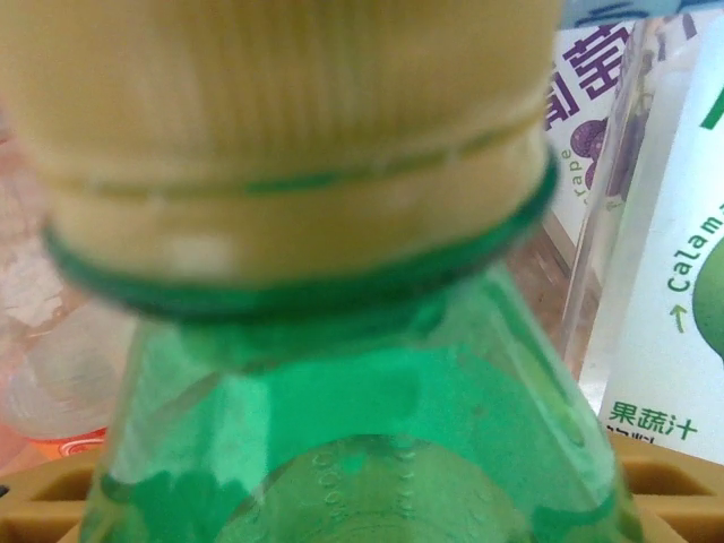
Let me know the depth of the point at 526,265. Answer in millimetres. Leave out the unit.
267
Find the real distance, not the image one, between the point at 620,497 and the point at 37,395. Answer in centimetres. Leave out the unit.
37.3
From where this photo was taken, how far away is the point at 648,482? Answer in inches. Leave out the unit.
2.8
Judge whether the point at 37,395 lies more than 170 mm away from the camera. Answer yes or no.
yes
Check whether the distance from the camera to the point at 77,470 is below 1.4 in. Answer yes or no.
no
